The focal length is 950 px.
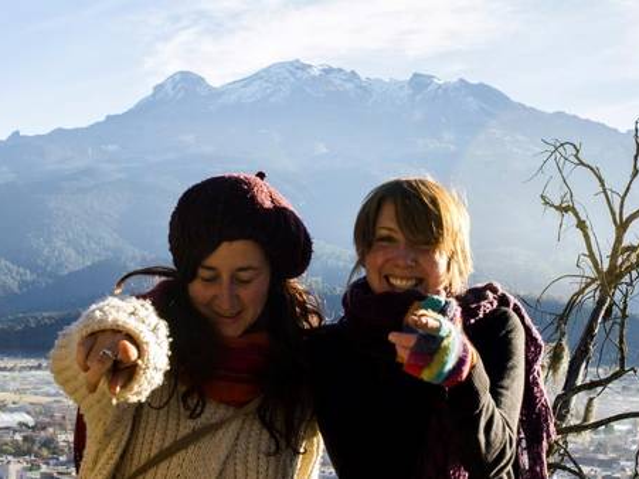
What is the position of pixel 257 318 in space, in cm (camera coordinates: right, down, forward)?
(-16, 20, 247)

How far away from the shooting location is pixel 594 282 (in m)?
3.55

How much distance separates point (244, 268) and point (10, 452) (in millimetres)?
31401

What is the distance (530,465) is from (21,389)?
148 feet

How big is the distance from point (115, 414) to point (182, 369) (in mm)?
193

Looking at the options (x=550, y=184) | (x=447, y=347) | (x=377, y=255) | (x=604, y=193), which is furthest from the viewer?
(x=550, y=184)

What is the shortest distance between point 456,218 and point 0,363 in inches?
2007

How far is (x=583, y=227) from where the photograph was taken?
3.52 m

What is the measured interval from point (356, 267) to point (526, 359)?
475 mm

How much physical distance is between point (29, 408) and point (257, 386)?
44874 mm

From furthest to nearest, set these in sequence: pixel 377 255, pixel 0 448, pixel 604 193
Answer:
1. pixel 0 448
2. pixel 604 193
3. pixel 377 255

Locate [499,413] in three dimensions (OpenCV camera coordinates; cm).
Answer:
(37, 36, 194)

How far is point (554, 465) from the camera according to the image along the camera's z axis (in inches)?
133

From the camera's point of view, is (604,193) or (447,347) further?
(604,193)

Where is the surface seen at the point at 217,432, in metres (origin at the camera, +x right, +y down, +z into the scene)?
(-0.25, 0.48, 2.37)

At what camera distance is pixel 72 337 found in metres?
2.02

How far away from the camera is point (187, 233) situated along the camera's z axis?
93.7 inches

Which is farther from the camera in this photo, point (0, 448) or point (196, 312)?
point (0, 448)

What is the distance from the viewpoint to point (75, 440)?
2465mm

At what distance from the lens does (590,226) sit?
353cm

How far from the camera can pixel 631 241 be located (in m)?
3.58

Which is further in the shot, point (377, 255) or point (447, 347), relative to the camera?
point (377, 255)

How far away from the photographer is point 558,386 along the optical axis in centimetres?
351
